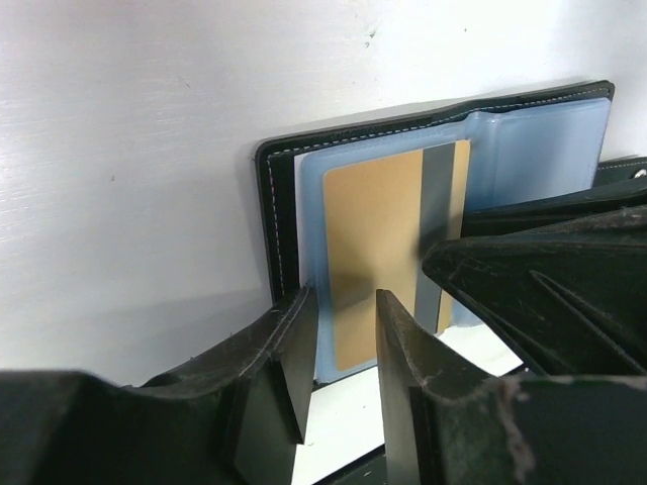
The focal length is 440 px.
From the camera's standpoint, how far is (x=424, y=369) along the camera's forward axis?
0.253 feet

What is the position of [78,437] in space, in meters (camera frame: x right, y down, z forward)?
(-0.018, 0.015, 0.034)

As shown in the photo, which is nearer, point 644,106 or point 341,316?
point 341,316

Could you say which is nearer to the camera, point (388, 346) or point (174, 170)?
point (388, 346)

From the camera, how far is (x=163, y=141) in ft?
0.364

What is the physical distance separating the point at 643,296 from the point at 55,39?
0.492ft

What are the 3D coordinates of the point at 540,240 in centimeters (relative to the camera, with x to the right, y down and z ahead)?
(6.4, 0.0, 12.4)

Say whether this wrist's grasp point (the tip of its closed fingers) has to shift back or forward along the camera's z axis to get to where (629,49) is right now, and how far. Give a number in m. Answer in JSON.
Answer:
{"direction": "forward", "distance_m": 0.031}

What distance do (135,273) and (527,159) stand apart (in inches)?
5.48

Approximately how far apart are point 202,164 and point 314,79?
0.126 feet

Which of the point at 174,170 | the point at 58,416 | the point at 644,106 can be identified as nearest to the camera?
the point at 58,416

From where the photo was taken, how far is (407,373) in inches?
2.95

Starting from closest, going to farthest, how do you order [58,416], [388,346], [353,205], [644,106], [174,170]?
[58,416] < [388,346] < [174,170] < [353,205] < [644,106]

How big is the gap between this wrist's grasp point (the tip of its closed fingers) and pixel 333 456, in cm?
10.4

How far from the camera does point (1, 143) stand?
96 mm

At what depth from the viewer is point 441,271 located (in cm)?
14.6

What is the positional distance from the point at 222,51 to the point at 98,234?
0.055m

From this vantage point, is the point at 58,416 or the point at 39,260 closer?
the point at 58,416

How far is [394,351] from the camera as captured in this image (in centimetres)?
8.9

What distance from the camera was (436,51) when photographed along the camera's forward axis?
136 millimetres

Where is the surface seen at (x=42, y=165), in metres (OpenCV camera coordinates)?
(-0.062, -0.017, 0.101)

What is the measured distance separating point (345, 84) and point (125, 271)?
3.13 inches

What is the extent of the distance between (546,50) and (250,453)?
0.167 meters

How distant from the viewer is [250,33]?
0.109 m

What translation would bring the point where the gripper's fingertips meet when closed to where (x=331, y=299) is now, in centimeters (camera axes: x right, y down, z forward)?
(-0.4, 0.1, 0.1)

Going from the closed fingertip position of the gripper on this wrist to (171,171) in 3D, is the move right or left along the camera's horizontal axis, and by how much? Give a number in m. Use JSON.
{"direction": "left", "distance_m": 0.046}

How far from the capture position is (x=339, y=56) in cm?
12.2
